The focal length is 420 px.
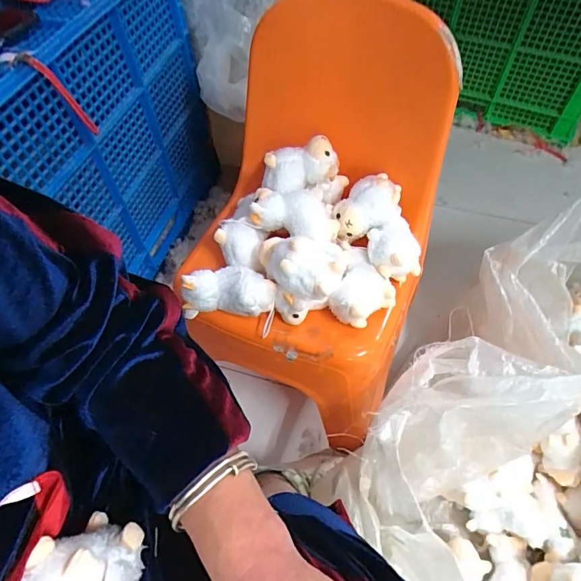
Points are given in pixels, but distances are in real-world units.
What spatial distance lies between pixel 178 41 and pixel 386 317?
70.1 centimetres

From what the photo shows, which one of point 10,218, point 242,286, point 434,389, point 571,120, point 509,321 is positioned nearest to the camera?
point 10,218

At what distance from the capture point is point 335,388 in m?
0.589

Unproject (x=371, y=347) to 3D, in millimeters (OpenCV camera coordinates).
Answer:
(106, 75, 555)

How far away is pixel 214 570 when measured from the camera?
262 millimetres

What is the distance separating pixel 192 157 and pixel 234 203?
432 mm

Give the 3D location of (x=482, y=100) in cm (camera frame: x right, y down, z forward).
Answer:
(54.5, -54.1, 119.9)

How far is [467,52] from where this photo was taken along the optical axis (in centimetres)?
56.6

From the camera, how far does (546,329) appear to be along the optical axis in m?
0.642

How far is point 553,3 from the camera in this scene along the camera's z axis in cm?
104.1

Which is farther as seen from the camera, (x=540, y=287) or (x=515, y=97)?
(x=515, y=97)

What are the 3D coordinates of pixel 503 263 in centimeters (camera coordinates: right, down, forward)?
(37.8, -4.7, 74.8)

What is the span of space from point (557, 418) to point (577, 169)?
94.7 centimetres

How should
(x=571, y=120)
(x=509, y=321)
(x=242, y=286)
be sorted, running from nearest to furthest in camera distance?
(x=242, y=286)
(x=509, y=321)
(x=571, y=120)

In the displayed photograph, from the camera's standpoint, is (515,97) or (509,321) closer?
(509,321)

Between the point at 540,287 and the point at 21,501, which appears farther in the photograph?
the point at 540,287

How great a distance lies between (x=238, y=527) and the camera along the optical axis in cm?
26.6

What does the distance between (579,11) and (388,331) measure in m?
1.048

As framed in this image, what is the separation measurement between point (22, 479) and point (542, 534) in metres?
0.716

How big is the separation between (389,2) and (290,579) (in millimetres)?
569

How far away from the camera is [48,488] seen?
301 millimetres

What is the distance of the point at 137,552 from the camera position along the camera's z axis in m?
0.312

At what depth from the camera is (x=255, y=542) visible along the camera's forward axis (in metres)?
0.264
